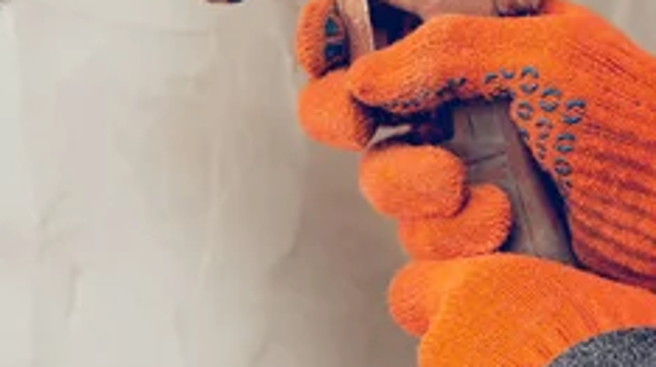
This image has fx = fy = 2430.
Would you say the spot at (475, 365) or the spot at (326, 289) is farther from the camera? -> spot at (326, 289)
what depth is the orange knit glove at (559, 116) at
Answer in cm. -> 89.6
How much distance separates the camera from the spray gun handle? Answer in cm. -> 91.0
the depth at the spot at (93, 54)? Answer in cm. -> 98.9
